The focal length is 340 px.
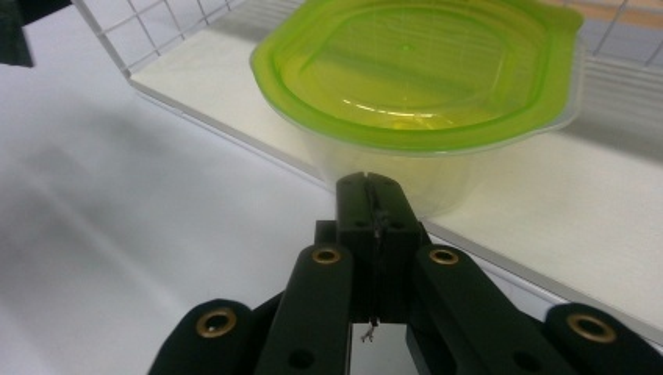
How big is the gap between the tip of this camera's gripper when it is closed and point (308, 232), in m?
0.057

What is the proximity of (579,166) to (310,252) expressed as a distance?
0.144m

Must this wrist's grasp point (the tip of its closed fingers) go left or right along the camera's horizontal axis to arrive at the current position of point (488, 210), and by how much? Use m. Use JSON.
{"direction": "right", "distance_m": 0.059}

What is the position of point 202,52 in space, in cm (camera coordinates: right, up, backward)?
(-9.5, 10.0, -25.0)

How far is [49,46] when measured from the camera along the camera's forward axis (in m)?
0.314

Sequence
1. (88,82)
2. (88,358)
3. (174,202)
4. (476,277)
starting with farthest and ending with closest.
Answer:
1. (88,82)
2. (174,202)
3. (88,358)
4. (476,277)

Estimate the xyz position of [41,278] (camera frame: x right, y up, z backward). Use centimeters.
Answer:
(-13.9, -4.4, -16.3)

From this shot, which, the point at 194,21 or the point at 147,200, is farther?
the point at 194,21

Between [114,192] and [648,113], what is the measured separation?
0.285 m

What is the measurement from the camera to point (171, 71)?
240 millimetres

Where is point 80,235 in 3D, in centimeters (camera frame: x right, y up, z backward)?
(-13.1, -2.5, -17.7)

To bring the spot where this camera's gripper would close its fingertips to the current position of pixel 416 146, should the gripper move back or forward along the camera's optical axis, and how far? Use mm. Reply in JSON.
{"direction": "back", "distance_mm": 22}

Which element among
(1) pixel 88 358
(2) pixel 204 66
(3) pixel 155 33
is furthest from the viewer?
(3) pixel 155 33

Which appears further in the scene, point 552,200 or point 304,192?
point 304,192

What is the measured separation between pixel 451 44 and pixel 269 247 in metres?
0.137

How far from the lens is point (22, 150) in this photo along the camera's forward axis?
0.224 meters

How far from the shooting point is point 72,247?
172mm

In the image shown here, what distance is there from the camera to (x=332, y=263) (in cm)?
7.1

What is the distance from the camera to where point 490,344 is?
5.1 centimetres

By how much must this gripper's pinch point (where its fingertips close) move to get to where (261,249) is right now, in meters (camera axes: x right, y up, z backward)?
(-0.041, -0.023, -0.048)

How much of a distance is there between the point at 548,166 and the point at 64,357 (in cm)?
22.4

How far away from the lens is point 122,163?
0.680 ft

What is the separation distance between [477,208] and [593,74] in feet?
0.395

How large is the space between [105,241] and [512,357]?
18.7 cm

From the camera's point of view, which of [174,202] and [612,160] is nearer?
[612,160]

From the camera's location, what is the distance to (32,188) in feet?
0.662

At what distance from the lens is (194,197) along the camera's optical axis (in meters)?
0.185
